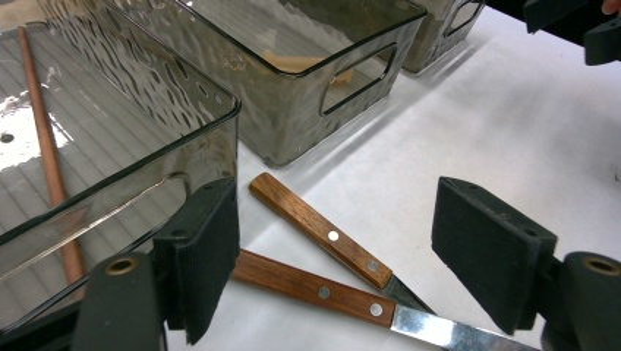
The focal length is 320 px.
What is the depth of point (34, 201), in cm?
17.4
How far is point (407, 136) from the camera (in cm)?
26.2
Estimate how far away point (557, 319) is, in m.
0.063
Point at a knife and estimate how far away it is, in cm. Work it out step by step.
Location: (259, 271)
Edge pixels: (379, 324), (387, 299)
Apparent size = √((387 − 379)² + (324 − 299)²) = 26 px
Actual size ≈ 1.3 cm
Distance from the camera = focal length × actual size / apparent size = 320 × 1.3 / 26 = 16.0 cm
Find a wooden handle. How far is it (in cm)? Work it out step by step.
Location: (270, 192)
Edge pixels: (255, 179), (387, 282)
Apparent size = √((387 − 255)² + (282 − 179)²) = 167 px
Actual size ≈ 9.7 cm
Distance from the camera = focal length × actual size / apparent size = 320 × 9.7 / 167 = 18.6 cm
